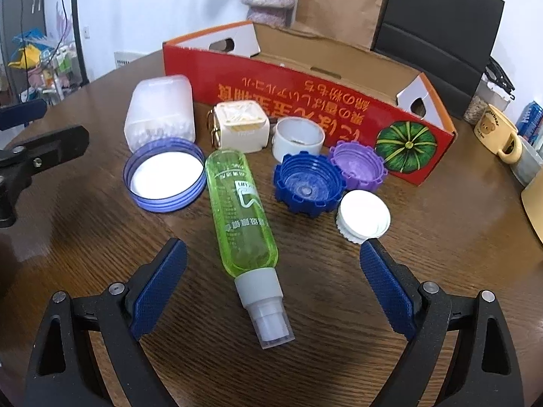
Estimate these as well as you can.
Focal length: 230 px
Q: How far is the red cardboard box at (349, 89) located from the purple cap at (364, 171) (cm)? Digits only.
A: 7.1
Q: What's the green spray bottle at (246, 242)'s width (cm)? Digits only.
A: 3.0
Q: If you measured from the camera, would the red cardboard box at (349, 89) or the white cap at (259, 288) be closer?
A: white cap
